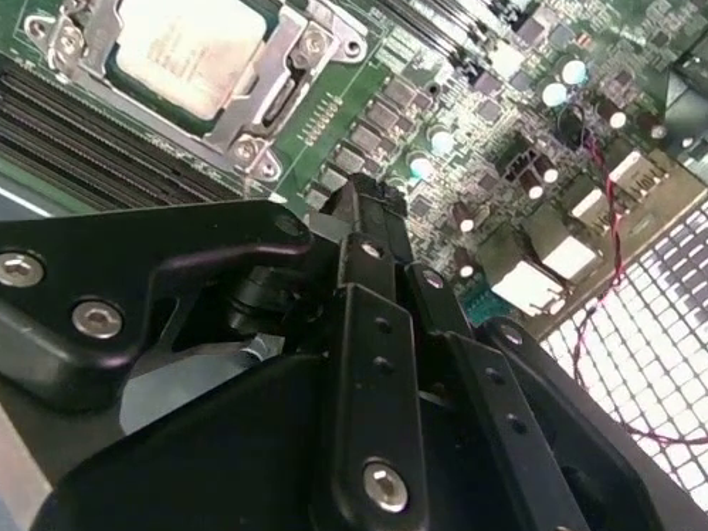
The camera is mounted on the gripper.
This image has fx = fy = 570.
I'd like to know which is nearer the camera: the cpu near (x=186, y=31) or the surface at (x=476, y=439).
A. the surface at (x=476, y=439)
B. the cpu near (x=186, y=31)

A

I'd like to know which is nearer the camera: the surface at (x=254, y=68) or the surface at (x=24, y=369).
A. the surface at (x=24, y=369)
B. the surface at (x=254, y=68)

A

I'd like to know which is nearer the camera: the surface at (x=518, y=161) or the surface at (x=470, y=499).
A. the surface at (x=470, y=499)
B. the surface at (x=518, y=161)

A

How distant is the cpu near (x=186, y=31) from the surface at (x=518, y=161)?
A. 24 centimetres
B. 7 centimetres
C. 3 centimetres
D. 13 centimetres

D

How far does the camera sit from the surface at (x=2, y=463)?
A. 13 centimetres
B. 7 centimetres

B

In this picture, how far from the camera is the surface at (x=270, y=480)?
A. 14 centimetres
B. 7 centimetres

B

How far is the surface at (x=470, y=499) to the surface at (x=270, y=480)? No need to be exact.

3 centimetres.

